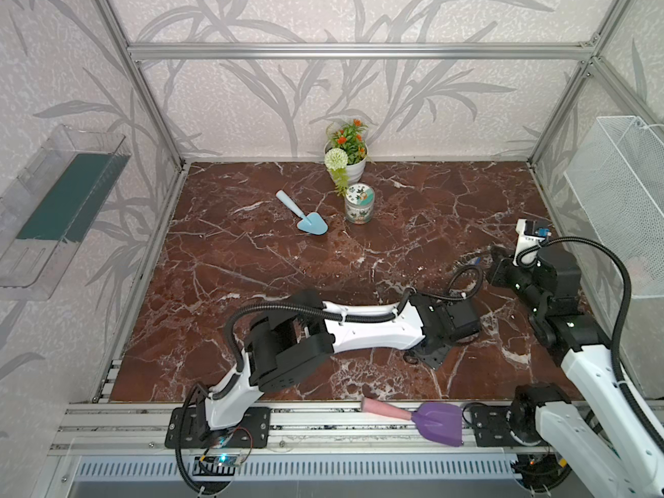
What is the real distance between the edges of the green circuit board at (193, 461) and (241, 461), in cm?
9.0
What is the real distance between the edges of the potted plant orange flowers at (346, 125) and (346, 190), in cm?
19.0
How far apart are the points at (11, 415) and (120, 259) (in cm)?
38.3
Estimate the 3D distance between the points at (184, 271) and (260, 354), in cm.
57.5
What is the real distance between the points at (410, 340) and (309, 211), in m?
0.587
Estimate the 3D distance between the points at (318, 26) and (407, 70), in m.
0.273
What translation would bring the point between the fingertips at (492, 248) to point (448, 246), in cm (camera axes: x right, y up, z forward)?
-3.5, -2.6, 21.8
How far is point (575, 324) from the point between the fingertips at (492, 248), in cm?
25.9
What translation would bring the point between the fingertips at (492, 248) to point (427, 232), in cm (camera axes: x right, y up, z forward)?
-8.5, 0.9, 24.8
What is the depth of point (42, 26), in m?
0.724
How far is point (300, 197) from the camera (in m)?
1.147
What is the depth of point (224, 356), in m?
0.844
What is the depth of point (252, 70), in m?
1.036
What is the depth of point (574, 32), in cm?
96.0
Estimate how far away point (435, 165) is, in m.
1.236
